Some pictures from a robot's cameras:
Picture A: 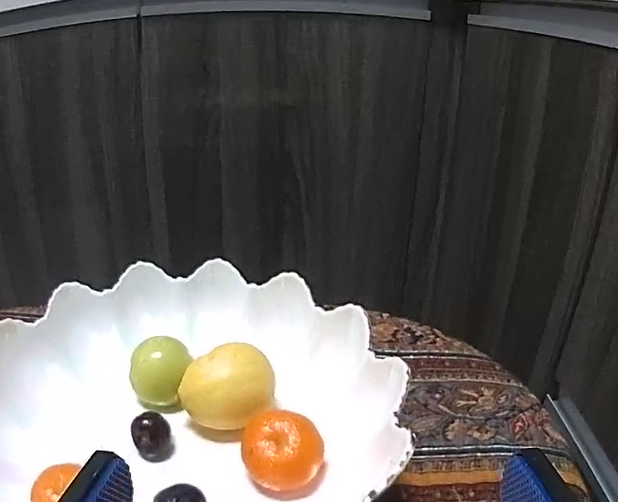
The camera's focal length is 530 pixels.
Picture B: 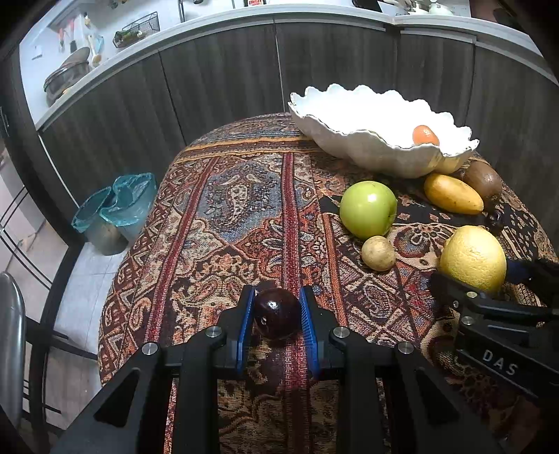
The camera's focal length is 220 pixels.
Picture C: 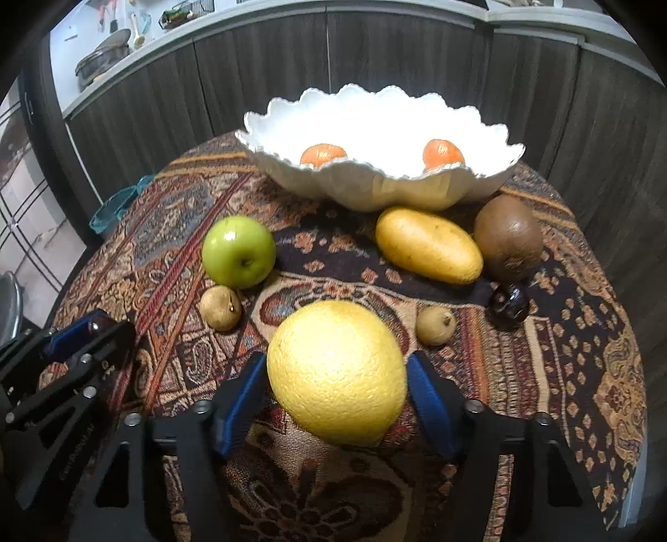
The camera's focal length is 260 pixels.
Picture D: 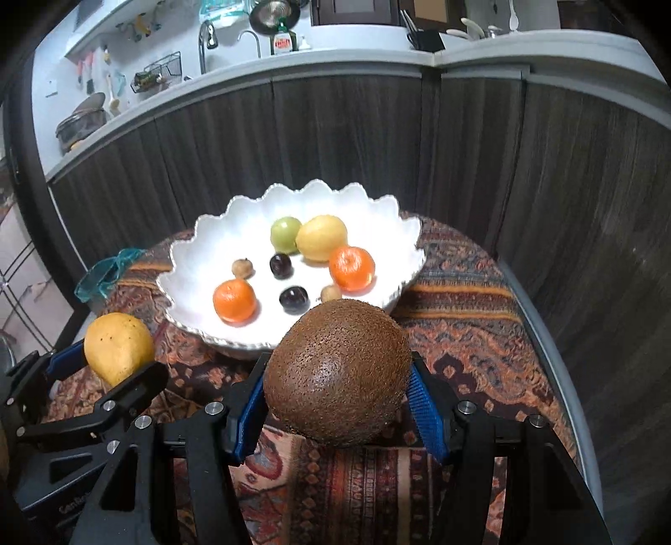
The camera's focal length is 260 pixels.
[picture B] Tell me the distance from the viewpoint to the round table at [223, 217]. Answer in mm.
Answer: 204mm.
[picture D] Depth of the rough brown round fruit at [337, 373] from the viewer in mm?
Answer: 75mm.
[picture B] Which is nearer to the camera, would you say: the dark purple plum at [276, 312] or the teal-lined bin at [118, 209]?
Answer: The dark purple plum.
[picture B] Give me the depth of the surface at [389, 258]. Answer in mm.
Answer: 137mm.
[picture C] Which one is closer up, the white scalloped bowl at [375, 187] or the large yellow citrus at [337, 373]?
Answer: The large yellow citrus.
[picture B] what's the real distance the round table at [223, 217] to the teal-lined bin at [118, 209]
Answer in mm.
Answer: 767mm.
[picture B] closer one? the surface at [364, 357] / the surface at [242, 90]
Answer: The surface at [364, 357].
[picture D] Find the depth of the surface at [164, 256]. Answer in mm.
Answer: 368mm.
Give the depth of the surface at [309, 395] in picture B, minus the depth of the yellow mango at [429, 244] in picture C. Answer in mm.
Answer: -48mm.
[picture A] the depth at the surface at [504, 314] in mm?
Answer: 580mm.
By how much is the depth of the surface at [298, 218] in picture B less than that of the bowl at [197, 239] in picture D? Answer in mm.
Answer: 102mm.
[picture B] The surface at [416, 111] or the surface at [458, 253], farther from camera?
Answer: The surface at [416, 111].
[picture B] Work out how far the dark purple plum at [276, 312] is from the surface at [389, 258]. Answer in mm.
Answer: 89mm.
